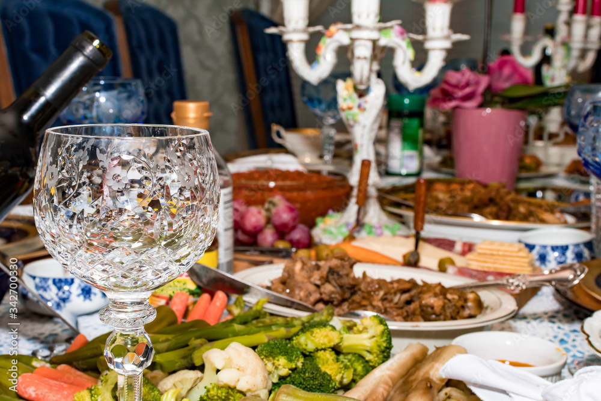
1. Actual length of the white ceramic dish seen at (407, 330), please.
291 mm
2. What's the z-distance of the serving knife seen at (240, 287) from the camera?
964 mm
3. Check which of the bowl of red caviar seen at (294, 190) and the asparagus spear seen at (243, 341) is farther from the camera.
the bowl of red caviar
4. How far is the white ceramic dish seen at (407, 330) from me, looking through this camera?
909 mm
